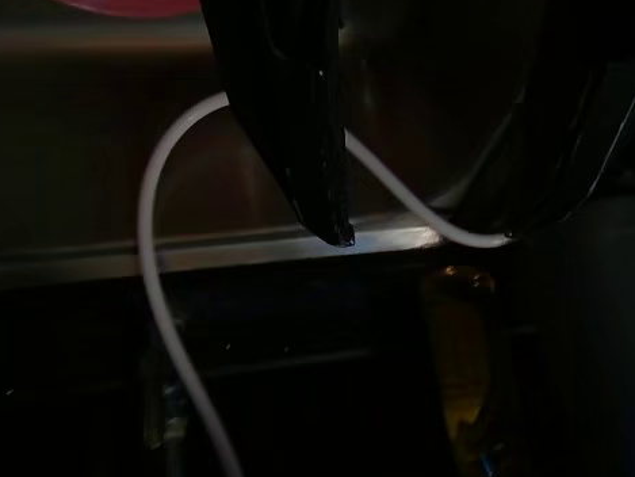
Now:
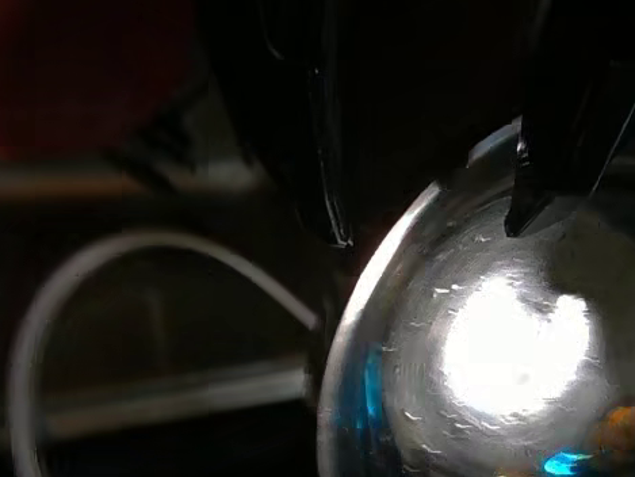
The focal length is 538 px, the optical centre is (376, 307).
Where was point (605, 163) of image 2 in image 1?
on the gripper
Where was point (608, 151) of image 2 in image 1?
on the gripper
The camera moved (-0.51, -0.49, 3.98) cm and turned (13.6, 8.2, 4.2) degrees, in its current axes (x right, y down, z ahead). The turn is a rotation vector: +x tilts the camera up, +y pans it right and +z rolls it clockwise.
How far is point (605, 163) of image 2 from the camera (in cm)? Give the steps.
Same point in image 1: it moves with the camera, so can't triangulate
Depth by eye ≈ 8.2 cm
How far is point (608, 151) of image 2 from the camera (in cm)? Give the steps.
Same point in image 1: it moves with the camera, so can't triangulate
Depth by eye ≈ 7.9 cm
